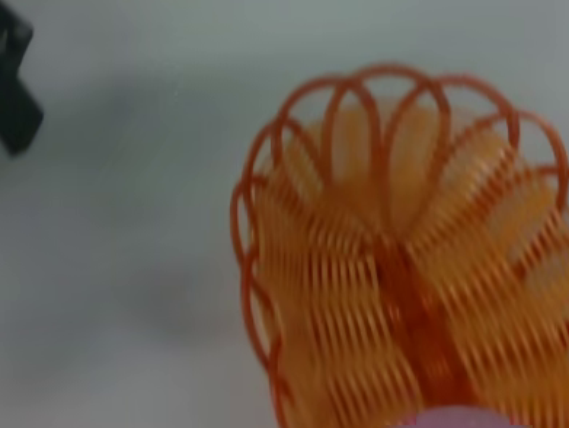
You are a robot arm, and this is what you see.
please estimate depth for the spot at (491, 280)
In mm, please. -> ~315 mm
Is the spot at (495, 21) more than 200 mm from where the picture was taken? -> yes
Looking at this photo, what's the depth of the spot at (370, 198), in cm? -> ~32.8 cm
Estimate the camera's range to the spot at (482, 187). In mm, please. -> ~323 mm
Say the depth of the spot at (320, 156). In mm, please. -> ~326 mm
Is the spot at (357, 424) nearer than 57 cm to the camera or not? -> yes
